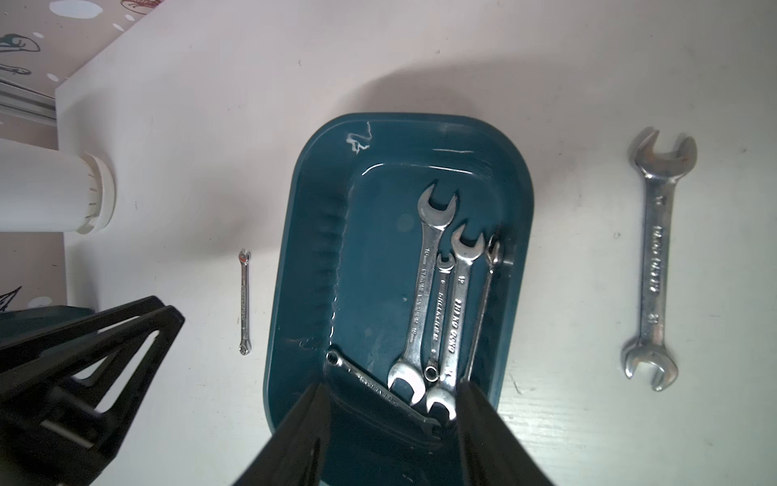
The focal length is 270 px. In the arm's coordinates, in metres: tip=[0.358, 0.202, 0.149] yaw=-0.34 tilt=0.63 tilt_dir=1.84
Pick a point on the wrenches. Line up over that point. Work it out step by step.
Wrenches: pixel (424, 285)
Where the gripper would land: (454, 315)
Error right in the picture ≈ -0.026 m
Error up in the picture ≈ 0.022 m
Picture right, in the arm's axes = (cos(yaw), sin(yaw)) = (cos(-0.34), sin(-0.34)) = (0.943, -0.333)
Picture up, in the arm's axes = (-sin(yaw), cos(yaw)) = (0.333, 0.943)
Move = error right × picture right + error up × picture up = -0.026 × (0.943, -0.333) + 0.022 × (0.333, 0.943) = (-0.017, 0.029) m
New position = tip + move = (0.358, 0.202) + (-0.017, 0.029) = (0.341, 0.231) m
Distance to move = √((-0.017)² + 0.029²) = 0.034 m
Lined up before the move (within 0.02 m)? 0.034 ≥ 0.02, so no
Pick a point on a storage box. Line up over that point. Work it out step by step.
Storage box: pixel (311, 261)
Where the gripper would land: (454, 315)
Error right in the picture ≈ -0.112 m
Error up in the picture ≈ 0.041 m
Picture right, in the arm's axes = (cos(yaw), sin(yaw)) = (cos(-0.34), sin(-0.34)) = (0.943, -0.333)
Picture up, in the arm's axes = (-sin(yaw), cos(yaw)) = (0.333, 0.943)
Move = error right × picture right + error up × picture up = -0.112 × (0.943, -0.333) + 0.041 × (0.333, 0.943) = (-0.092, 0.076) m
New position = tip + move = (0.358, 0.202) + (-0.092, 0.076) = (0.266, 0.278) m
Distance to move = √((-0.092)² + 0.076²) = 0.119 m
Lined up before the move (within 0.02 m)? 0.119 ≥ 0.02, so no
